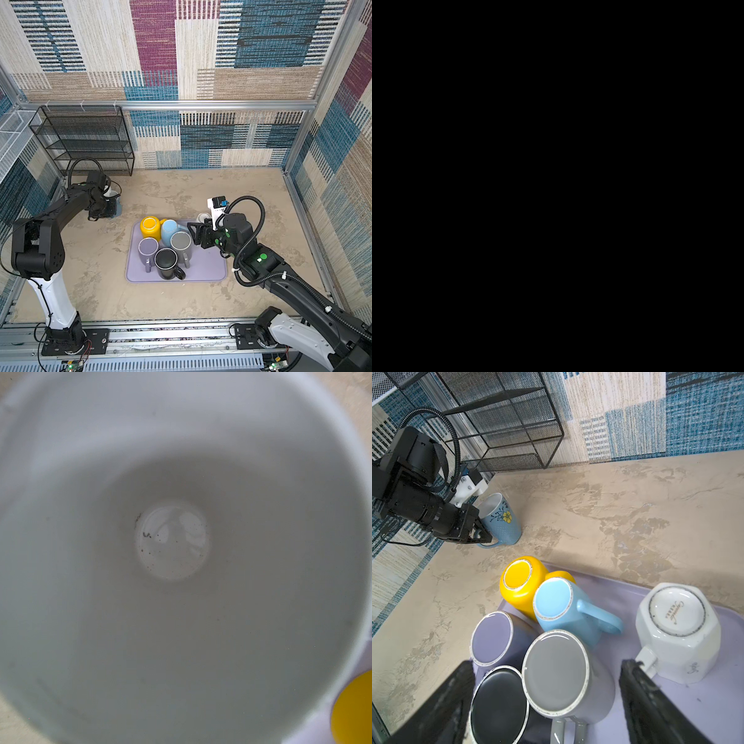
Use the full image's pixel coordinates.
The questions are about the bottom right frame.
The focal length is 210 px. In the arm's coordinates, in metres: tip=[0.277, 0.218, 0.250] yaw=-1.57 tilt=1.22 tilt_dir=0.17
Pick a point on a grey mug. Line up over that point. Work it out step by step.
Grey mug: pixel (556, 674)
Spot straight below the gripper: (624, 721)
Offset right in the image ≈ -0.044 m
Offset up in the image ≈ 0.030 m
Image right, in the arm's axes = (cos(yaw), sin(yaw)) = (cos(-1.57), sin(-1.57)) = (0.001, -1.000)
Image up, in the arm's axes = (-sin(yaw), cos(yaw)) = (1.000, 0.001)
Move = offset right × image right + offset up × image up = -0.044 × (0.001, -1.000) + 0.030 × (1.000, 0.001) = (0.030, 0.044) m
New position = tip + move = (0.277, 0.218) + (0.030, 0.044) = (0.307, 0.262) m
Length of the move = √(0.030² + 0.044²) = 0.053 m
Lined up already (within 0.02 m)? 0.053 ≥ 0.02, so no
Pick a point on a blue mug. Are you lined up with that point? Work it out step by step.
Blue mug: pixel (507, 527)
Spot straight below the gripper: (624, 721)
Offset right in the image ≈ -0.175 m
Offset up in the image ≈ 0.343 m
Image right, in the arm's axes = (cos(yaw), sin(yaw)) = (cos(-1.57), sin(-1.57)) = (0.001, -1.000)
Image up, in the arm's axes = (-sin(yaw), cos(yaw)) = (1.000, 0.001)
Move = offset right × image right + offset up × image up = -0.175 × (0.001, -1.000) + 0.343 × (1.000, 0.001) = (0.343, 0.175) m
New position = tip + move = (0.277, 0.218) + (0.343, 0.175) = (0.620, 0.393) m
Length of the move = √(0.343² + 0.175²) = 0.385 m
Lined up (within 0.02 m)? 0.385 ≥ 0.02, so no
